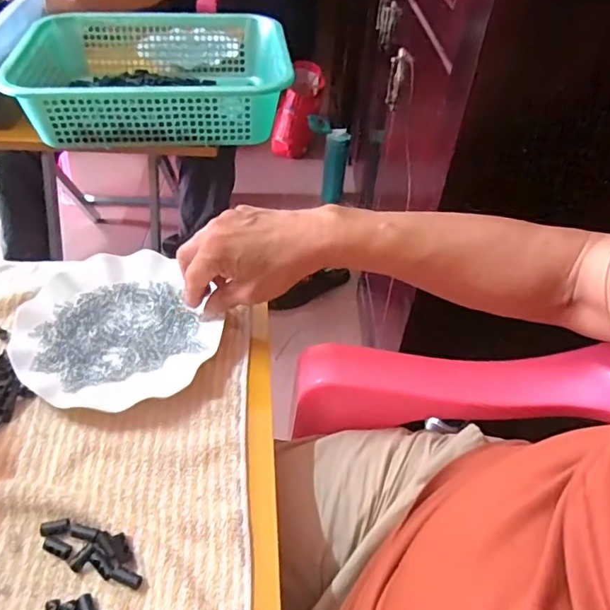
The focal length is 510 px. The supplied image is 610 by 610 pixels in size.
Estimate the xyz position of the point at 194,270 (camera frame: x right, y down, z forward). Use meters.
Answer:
(-0.092, -0.029, 0.418)

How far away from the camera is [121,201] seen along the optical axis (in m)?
1.344

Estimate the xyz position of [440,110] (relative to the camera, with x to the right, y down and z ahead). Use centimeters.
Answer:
(33.8, -48.7, 128.1)

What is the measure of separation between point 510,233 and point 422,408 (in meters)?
0.174

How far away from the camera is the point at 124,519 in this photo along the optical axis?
35.7 cm

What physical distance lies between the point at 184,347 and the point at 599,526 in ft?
1.082

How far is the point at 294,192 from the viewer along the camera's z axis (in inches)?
63.46

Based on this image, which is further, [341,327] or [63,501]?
[341,327]

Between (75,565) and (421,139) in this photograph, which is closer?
(75,565)

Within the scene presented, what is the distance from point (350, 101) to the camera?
160.9 cm

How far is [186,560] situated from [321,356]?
204mm

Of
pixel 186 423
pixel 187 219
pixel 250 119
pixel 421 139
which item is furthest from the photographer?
pixel 421 139

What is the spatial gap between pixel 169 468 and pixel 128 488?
1.26 inches

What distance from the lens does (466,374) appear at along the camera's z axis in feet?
1.555

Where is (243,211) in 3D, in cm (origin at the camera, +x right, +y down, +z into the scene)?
(-5.4, -8.1, 43.6)

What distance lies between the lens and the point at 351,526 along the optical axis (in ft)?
1.352

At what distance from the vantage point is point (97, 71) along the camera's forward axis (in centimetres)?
85.9

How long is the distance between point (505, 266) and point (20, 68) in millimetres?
704

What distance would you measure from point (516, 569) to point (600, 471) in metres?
0.063

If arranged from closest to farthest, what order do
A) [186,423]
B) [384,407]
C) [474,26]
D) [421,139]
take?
[186,423], [384,407], [474,26], [421,139]

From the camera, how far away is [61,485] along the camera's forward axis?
0.374m

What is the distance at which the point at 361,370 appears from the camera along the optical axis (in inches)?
18.31

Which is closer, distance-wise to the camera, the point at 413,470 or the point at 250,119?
the point at 413,470
